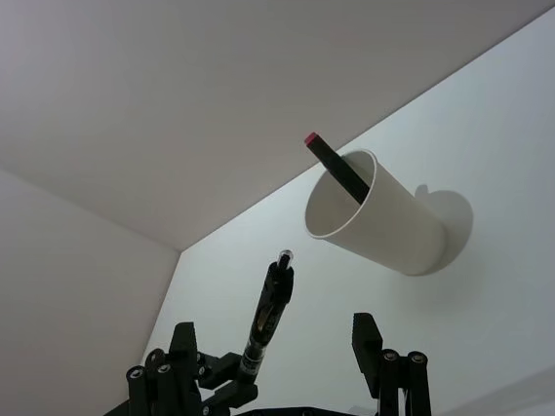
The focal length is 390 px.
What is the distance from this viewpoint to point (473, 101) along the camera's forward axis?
410mm

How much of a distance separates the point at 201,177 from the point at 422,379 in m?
0.646

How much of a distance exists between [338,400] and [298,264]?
19.3 cm

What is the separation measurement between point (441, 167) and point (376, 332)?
29.4 centimetres

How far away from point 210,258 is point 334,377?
465 millimetres

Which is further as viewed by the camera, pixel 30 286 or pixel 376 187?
pixel 30 286

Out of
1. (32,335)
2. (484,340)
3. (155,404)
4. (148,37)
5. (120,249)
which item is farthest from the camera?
(120,249)

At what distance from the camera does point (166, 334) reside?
31.99 inches

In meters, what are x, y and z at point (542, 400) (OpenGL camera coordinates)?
(0.167, -0.122, -0.242)

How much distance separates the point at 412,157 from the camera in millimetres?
448

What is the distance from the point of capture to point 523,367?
10.20 inches

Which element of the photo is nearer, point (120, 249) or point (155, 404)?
point (155, 404)

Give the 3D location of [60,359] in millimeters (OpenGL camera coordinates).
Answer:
(-479, -335, -821)

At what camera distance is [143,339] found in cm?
92.4

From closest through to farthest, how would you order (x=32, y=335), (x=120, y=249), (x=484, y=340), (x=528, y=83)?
(x=484, y=340) → (x=528, y=83) → (x=32, y=335) → (x=120, y=249)

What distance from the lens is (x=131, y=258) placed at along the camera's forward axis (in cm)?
94.9

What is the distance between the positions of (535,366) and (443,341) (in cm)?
6.9

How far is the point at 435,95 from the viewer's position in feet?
1.533

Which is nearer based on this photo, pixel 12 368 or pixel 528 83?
pixel 528 83

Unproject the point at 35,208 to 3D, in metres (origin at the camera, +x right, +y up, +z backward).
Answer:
(-0.556, -0.002, -0.859)

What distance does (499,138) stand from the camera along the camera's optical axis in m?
0.361

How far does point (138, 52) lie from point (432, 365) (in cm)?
51.4

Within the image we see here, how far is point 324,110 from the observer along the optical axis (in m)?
0.540
